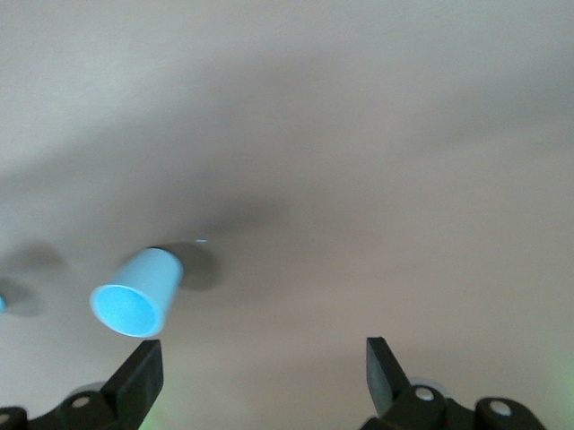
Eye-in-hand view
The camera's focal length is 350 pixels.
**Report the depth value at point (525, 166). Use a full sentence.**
The depth of point (525, 166) is 0.319 m.

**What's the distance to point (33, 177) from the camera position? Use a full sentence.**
The distance from the camera to point (33, 177) is 0.397 m.

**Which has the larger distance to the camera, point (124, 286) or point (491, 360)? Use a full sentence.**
Depth comparison of point (124, 286) and point (491, 360): the farther is point (491, 360).

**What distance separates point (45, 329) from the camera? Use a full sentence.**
From where the picture was taken, point (45, 329) is about 0.542 m away.

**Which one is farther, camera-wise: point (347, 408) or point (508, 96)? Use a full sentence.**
Of point (347, 408) and point (508, 96), the more distant from the viewpoint is point (347, 408).

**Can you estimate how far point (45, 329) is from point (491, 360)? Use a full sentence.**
A straight line from point (491, 360) to point (45, 329) would be 0.655 m long.

